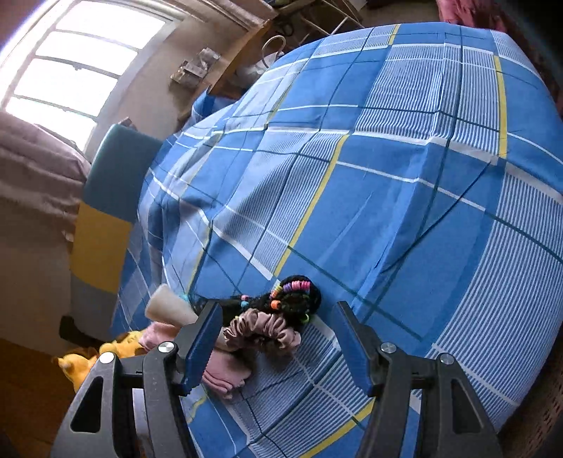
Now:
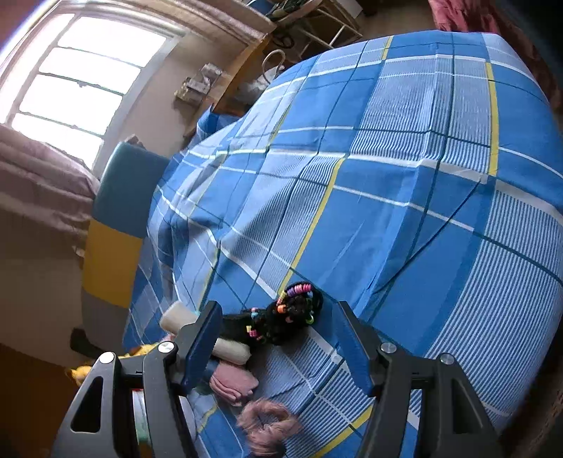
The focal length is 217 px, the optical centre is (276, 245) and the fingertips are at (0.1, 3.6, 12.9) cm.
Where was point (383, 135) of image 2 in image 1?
[390, 114]
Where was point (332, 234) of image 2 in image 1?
[336, 209]
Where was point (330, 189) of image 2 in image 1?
[333, 164]
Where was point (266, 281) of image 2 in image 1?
[261, 261]
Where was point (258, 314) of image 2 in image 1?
[248, 304]
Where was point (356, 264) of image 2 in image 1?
[363, 239]
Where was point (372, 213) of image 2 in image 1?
[380, 188]
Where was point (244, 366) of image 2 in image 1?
[235, 354]
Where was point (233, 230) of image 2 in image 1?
[227, 208]
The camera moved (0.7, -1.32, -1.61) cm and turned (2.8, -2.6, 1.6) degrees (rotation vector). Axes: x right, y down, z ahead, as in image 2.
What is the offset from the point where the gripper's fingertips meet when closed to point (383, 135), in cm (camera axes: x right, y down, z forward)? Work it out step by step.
Match in image 1: (390, 114)
Lens distortion: too large to triangulate
Depth ≈ 17.7 cm
Right of the camera ≈ 10.7 cm
Down from the camera ≈ -11.0 cm
Offset = (right, down, depth) − fingertips = (10.7, -11.0, 17.7) − (0.1, 3.6, 12.9) = (10.6, -14.6, 4.8) cm
Between the fingers? no
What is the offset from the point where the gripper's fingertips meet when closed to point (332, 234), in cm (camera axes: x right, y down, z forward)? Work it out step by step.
Match in image 1: (336, 209)
Lens distortion: too large to triangulate
Depth ≈ 20.1 cm
Right of the camera = (x − centre x) × depth ÷ focal length = (332 − 276) × 20.1 ÷ 217 = 5.2 cm
Down from the camera = (y − centre y) × depth ÷ focal length = (234 − 245) × 20.1 ÷ 217 = -1.0 cm
Offset = (right, down, depth) − fingertips = (5.2, -1.0, 20.1) − (0.1, 3.6, 12.9) = (5.1, -4.6, 7.2) cm
Between the fingers? no
